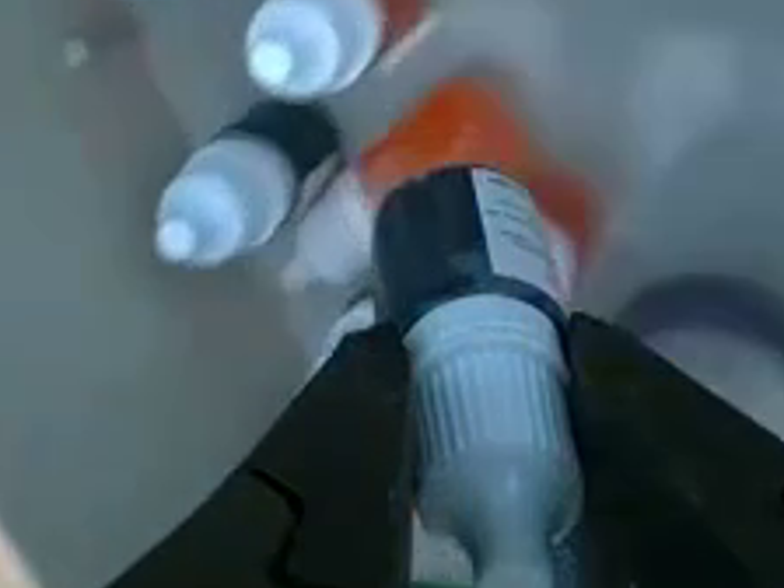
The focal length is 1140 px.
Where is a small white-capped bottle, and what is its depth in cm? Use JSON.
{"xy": [257, 176], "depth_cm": 18.0}
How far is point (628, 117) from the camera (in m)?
0.18
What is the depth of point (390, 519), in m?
0.07
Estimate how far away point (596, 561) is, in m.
0.09
